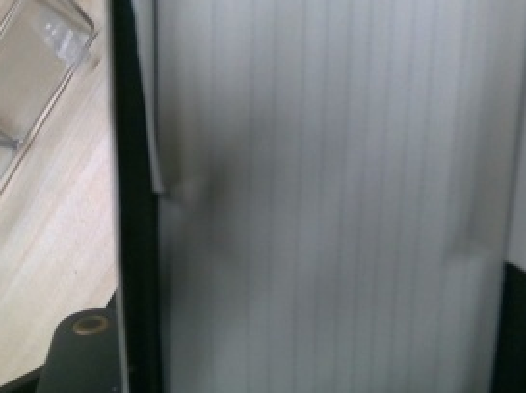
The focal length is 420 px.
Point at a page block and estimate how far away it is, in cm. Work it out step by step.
Position in the image: (322, 228)
Edges: (162, 227), (505, 227)
Size in the image = 505 − 162 = 343 px
Real size ≈ 4.6 cm
Depth = focal length × real size ÷ size in the image = 420 × 4.6 ÷ 343 = 5.6 cm
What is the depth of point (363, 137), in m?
0.054
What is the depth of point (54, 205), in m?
0.246
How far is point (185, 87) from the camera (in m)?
0.053
